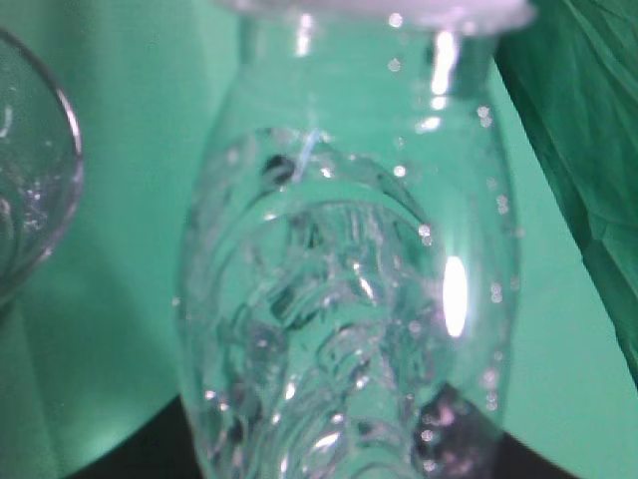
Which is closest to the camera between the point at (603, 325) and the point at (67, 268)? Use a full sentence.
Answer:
Comparing the point at (603, 325) with the point at (67, 268), the nearer to the camera is the point at (67, 268).
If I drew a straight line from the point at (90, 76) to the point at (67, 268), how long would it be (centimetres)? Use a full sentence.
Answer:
The point at (90, 76) and the point at (67, 268) are 8.5cm apart.
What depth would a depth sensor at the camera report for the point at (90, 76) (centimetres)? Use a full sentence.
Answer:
The camera is separated from the point at (90, 76) by 21.2cm.
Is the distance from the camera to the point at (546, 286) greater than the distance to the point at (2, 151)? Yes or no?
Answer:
yes
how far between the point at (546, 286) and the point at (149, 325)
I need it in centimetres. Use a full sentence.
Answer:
Measured in 3D, the distance from the point at (546, 286) to the point at (149, 325) is 25.9cm.
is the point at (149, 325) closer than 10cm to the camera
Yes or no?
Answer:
no
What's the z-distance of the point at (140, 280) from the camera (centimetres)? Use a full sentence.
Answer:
Looking through the camera, the point at (140, 280) is about 19.4cm away.
